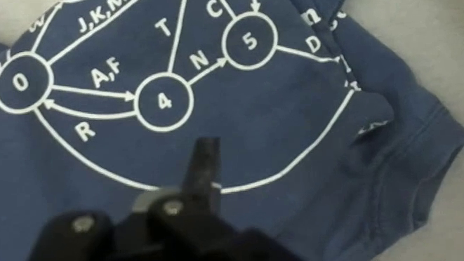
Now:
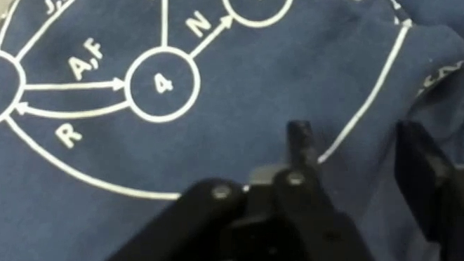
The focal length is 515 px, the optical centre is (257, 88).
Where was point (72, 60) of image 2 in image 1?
[94, 71]
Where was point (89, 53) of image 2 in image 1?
[109, 68]
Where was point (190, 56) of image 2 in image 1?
[188, 83]
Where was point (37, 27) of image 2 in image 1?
[70, 41]
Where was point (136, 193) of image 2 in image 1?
[134, 185]
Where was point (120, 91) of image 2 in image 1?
[130, 102]
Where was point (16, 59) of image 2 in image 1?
[48, 63]
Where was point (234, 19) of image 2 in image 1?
[227, 61]
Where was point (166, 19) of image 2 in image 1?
[174, 52]
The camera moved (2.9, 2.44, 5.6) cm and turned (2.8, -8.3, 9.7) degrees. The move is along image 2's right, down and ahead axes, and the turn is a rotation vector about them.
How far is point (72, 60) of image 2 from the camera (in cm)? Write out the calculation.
In image 1: (94, 71)
Lens distortion: small
With the camera's turn undone = (94, 71) rotated by (-2.8, 8.3, -9.7) degrees = (174, 117)
Parallax in x = 174 - 72 = 102 px
Pixels from centre = 174 - 257 = -83 px
Depth = (focal length * move right - pixels from centre * move ahead) / parallax = (515 * 2.9 - (-83) * 5.6) / 102 = (1493.5 - (-464.8)) / 102 = 1958.3 / 102 = 19.2 cm
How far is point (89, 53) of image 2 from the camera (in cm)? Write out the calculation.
In image 1: (109, 68)
Lens distortion: small
With the camera's turn undone = (109, 68) rotated by (-2.8, 8.3, -9.7) degrees = (188, 112)
Parallax in x = 188 - 89 = 99 px
Pixels from centre = 188 - 257 = -69 px
Depth = (focal length * move right - pixels from centre * move ahead) / parallax = (515 * 2.9 - (-69) * 5.6) / 99 = (1493.5 - (-386.4)) / 99 = 1879.9 / 99 = 19.0 cm
